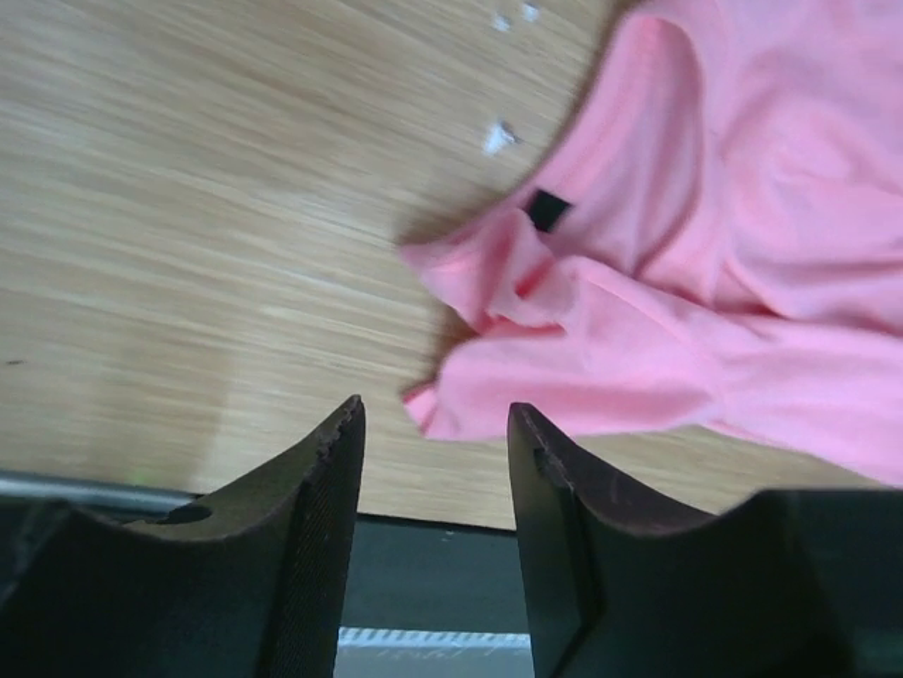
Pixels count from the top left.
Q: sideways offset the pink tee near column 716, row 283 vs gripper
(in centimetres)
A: 14.2 cm to the right.
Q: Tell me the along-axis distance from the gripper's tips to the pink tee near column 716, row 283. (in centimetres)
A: 12.6 cm.
